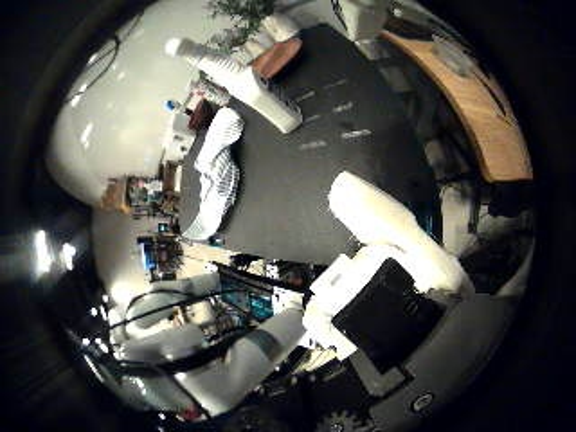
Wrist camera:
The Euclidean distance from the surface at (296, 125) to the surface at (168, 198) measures 174.5 cm.
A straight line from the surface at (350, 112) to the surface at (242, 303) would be 65.3 cm long.
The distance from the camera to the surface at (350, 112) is 19.1 cm.
